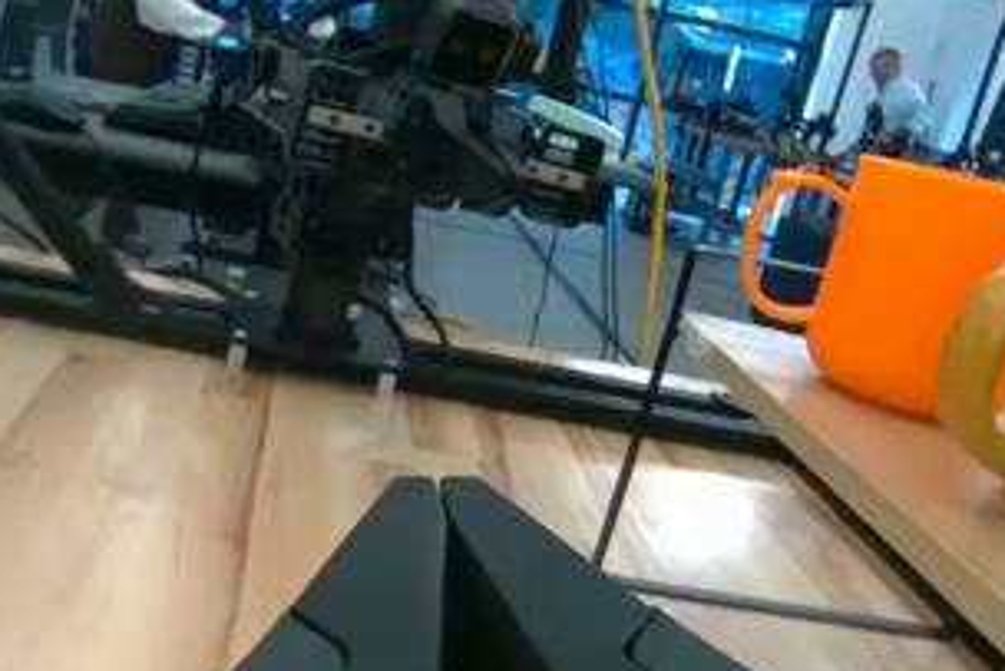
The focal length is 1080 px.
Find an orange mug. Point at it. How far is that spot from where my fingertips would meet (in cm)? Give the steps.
Where the fingertips would meet: at (454, 516), depth ≈ 10.9 cm
Orange mug: at (933, 226), depth ≈ 38.6 cm
Forward = object depth - fingertip depth = 38.6 - 10.9 = 27.7 cm
Right of the fingertips ≈ 20.0 cm
Down from the fingertips ≈ -5.7 cm
Straight-line distance = √(forward² + right² + down²) = √(27.7² + 20.0² + (-5.7)²) = 34.6 cm
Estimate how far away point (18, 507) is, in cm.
50.7
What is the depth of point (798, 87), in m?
4.878
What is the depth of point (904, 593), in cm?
61.9
